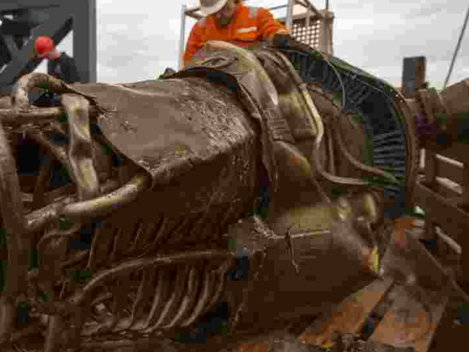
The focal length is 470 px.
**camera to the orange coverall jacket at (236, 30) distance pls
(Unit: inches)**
The camera is 113.0 inches from the orange coverall jacket at (236, 30).

